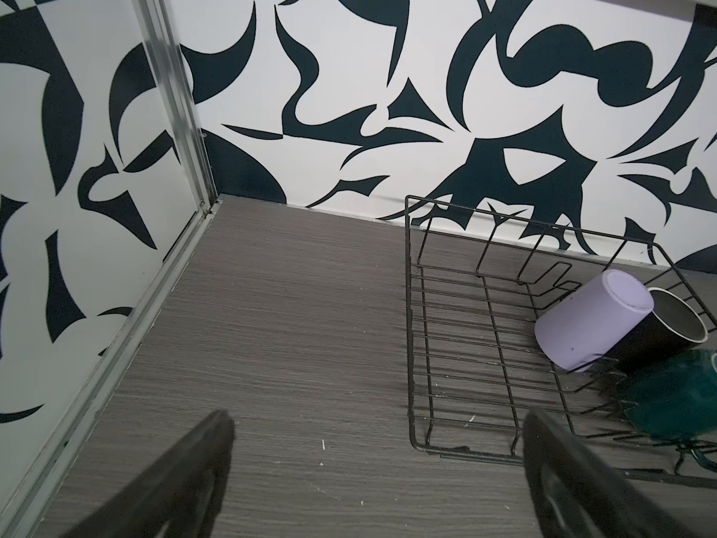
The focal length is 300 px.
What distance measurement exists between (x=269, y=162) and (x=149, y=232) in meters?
0.212

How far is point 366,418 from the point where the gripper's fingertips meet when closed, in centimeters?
29.3

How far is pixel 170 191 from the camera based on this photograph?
476 millimetres

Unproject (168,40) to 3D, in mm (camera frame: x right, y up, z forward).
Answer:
(-247, 280, 393)

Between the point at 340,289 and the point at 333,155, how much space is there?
0.219 meters

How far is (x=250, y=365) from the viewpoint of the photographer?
1.249 feet

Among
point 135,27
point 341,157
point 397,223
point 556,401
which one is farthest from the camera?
point 397,223

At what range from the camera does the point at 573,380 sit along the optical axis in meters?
0.439

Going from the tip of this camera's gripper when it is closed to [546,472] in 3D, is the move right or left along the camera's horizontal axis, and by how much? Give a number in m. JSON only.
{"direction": "right", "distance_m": 0.047}

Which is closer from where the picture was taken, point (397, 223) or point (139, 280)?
point (139, 280)

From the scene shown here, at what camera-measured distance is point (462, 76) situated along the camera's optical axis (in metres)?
0.426

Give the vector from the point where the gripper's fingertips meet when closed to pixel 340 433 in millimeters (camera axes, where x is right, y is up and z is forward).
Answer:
(-24, -128, 253)

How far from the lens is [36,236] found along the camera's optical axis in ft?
0.957

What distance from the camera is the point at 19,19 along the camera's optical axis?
25.1 centimetres

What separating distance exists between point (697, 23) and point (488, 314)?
467 mm

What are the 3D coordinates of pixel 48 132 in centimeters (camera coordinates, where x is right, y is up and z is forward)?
(-28.7, 11.9, 28.7)

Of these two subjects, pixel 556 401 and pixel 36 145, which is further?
pixel 556 401

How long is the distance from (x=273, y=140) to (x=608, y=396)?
63.7 cm

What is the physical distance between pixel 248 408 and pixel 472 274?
1.355 ft

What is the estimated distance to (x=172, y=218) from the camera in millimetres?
492

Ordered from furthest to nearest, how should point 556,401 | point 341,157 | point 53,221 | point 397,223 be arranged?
point 397,223
point 341,157
point 556,401
point 53,221

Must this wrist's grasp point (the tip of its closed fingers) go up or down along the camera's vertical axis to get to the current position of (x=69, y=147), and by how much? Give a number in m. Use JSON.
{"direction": "up", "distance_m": 0.162}

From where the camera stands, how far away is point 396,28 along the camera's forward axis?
39.1cm

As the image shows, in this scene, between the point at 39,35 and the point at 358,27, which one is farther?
the point at 358,27

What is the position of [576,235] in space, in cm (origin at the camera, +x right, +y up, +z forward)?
(47.0, 6.9, 62.1)

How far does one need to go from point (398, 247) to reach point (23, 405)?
49.5cm

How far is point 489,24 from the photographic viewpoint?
384 millimetres
